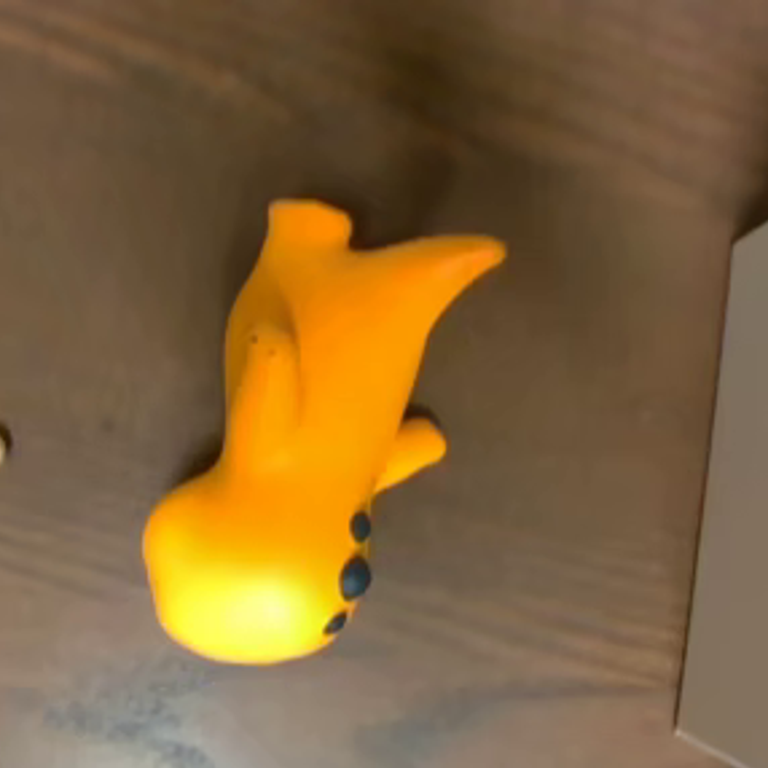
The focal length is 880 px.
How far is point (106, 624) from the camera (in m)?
0.299
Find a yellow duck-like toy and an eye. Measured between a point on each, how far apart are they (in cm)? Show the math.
Yellow duck-like toy: at (259, 533), depth ≈ 24.5 cm
Eye: at (353, 576), depth ≈ 25.2 cm
Difference across the image ≈ 2.9 cm
Depth difference = 25.2 − 24.5 = 0.7 cm
Straight-line distance = √(difference across the image² + depth difference²) = √(2.9² + 0.7²) = 3.0 cm
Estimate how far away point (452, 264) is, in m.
0.256
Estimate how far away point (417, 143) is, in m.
0.319
